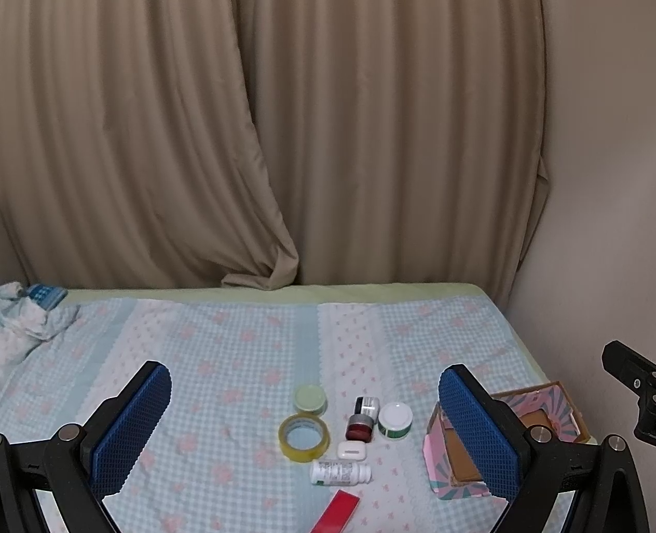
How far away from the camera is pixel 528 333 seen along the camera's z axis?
948mm

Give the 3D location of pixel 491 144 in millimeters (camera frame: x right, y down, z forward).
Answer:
(519, -385, 861)

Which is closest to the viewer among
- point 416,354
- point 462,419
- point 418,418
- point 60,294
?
point 462,419

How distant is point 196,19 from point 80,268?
96.9 cm

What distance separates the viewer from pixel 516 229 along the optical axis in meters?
0.94

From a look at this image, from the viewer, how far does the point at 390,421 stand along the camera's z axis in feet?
1.77

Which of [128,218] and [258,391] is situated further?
[128,218]

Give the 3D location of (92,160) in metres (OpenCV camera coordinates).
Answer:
(-0.756, -0.357, 0.789)

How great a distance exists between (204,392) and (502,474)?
0.68 m

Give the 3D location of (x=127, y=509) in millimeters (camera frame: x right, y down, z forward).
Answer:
(-340, 423, 348)

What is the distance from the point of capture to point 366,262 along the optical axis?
105.2 centimetres

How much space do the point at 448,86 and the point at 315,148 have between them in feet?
1.46

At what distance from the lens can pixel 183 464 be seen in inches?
18.19

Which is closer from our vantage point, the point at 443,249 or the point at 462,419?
the point at 462,419

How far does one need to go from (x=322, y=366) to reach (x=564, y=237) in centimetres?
80.3

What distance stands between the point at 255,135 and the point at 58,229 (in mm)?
834

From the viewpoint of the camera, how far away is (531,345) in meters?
0.92

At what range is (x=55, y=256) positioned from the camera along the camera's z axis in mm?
925

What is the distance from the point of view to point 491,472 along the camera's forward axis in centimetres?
6.8

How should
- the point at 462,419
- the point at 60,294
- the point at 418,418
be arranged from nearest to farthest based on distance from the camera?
the point at 462,419 < the point at 418,418 < the point at 60,294

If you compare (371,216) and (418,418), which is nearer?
(418,418)

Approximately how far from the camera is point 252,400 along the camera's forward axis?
61.9 cm

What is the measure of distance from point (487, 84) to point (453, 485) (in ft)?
3.35
